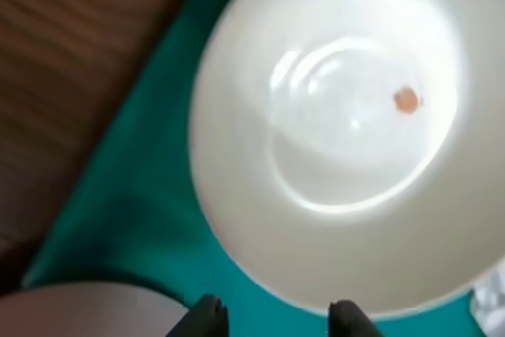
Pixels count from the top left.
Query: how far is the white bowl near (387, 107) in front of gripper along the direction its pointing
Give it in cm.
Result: ~8.8 centimeters
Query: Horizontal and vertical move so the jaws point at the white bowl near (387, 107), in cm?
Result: 3.9 centimeters to the right, 1.2 centimeters up
